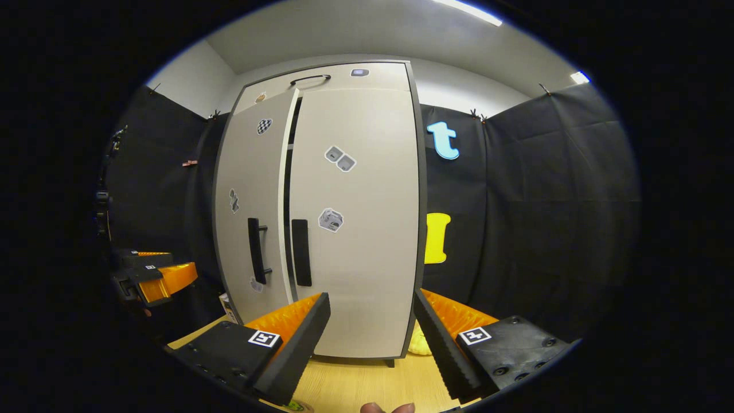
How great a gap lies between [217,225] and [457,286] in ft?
4.191

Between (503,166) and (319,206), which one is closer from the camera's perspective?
(319,206)

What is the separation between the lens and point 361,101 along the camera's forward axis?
1.090ft

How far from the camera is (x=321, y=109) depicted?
0.326 metres

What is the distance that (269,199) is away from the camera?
0.997 ft

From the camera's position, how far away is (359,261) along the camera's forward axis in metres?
0.334

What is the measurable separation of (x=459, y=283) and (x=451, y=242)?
33.8cm

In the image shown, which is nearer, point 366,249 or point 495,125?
point 366,249

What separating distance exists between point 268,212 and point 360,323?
1.094 ft

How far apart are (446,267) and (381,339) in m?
0.790

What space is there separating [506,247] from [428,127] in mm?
921

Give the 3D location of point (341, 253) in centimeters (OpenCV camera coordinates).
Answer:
(-5.0, 9.1, 33.2)

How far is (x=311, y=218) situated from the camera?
32.6 cm

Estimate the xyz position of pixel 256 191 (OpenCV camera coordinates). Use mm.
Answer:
(-220, -44, 311)

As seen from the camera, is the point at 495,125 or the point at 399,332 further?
the point at 495,125

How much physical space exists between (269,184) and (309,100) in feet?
0.759

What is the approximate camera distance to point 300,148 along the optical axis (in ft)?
1.061

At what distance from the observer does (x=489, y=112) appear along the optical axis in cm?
102.1

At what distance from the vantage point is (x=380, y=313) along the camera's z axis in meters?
0.342

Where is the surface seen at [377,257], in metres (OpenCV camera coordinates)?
(0.017, 0.099, 0.335)

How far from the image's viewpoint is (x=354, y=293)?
0.336 meters
